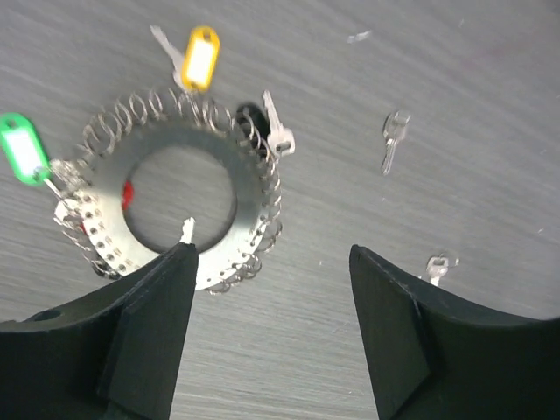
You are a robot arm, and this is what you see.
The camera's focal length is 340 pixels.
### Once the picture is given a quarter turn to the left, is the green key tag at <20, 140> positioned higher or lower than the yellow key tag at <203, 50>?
lower

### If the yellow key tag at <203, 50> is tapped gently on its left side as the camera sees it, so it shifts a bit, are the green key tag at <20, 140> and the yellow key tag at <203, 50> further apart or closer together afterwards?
further apart

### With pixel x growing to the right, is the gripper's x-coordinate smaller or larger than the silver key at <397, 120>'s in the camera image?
smaller

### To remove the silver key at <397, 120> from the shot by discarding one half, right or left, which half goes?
right

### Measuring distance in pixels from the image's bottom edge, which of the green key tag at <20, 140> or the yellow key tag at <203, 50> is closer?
the green key tag

